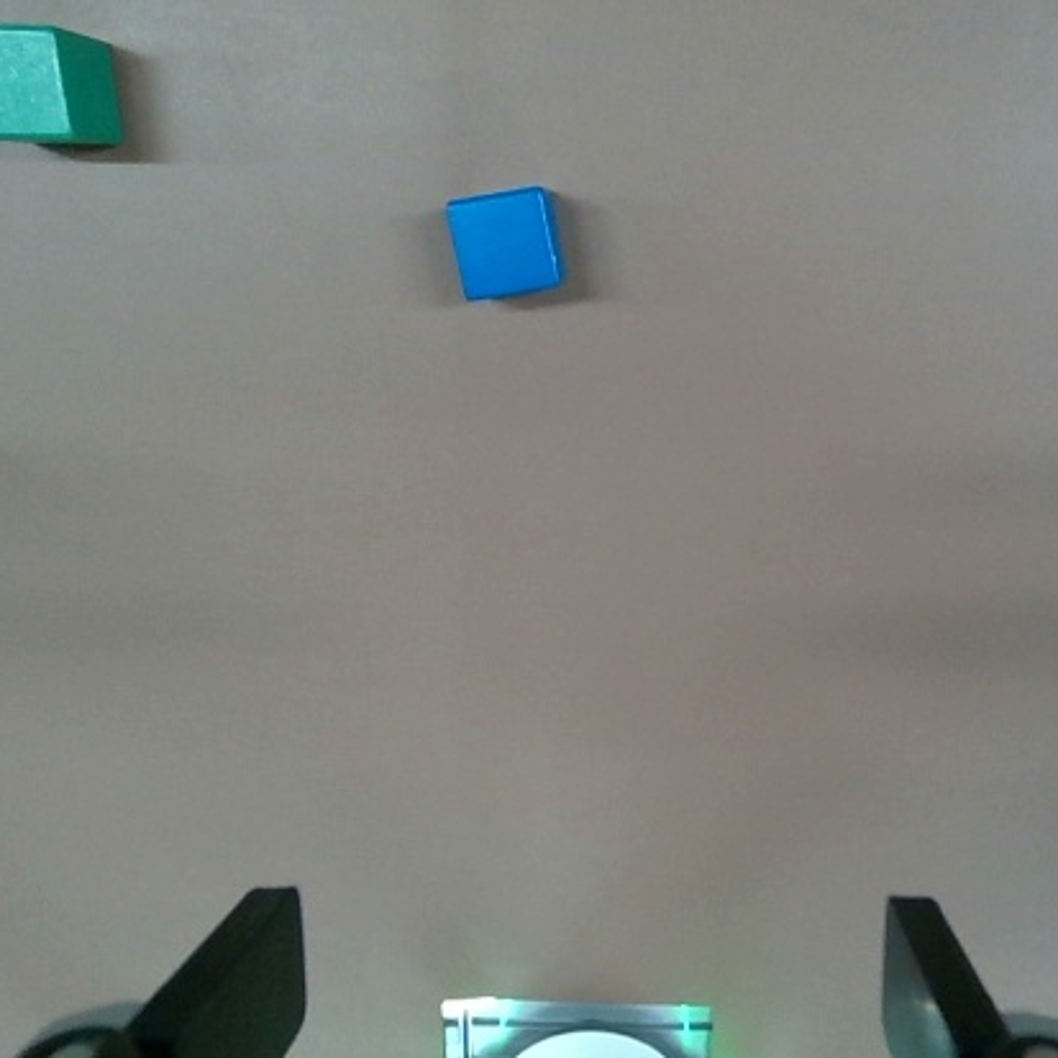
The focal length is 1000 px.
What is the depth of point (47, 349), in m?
0.557
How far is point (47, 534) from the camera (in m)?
0.592
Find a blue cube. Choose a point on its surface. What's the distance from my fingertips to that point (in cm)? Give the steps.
Where the fingertips would meet: pixel (605, 918), depth ~ 16.4 cm
Blue cube: pixel (505, 244), depth ~ 50.1 cm
Ahead = object depth - fingertip depth = 50.1 - 16.4 = 33.7 cm
Right of the fingertips ~ -7.2 cm
Down from the fingertips ~ -21.8 cm
Straight-line distance = sqrt(ahead**2 + right**2 + down**2) = sqrt(33.7**2 + (-7.2)**2 + (-21.8)**2) = 40.8 cm
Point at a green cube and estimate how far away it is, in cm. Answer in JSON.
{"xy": [39, 85], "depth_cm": 46.9}
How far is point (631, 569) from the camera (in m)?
0.608
